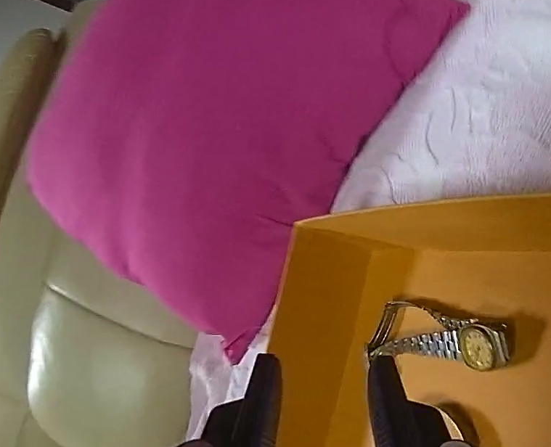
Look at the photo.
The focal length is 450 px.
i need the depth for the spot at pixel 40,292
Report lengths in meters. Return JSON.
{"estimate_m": 0.585}

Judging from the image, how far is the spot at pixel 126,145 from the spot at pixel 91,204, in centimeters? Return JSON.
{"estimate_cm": 7.3}

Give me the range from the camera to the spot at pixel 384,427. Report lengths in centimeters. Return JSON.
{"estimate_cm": 8.5}

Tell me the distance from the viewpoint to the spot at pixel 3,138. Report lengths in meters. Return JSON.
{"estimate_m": 0.612}

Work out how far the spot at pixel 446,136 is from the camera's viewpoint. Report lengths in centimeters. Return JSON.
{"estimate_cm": 27.0}

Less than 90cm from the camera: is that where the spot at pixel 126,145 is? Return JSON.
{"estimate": true}

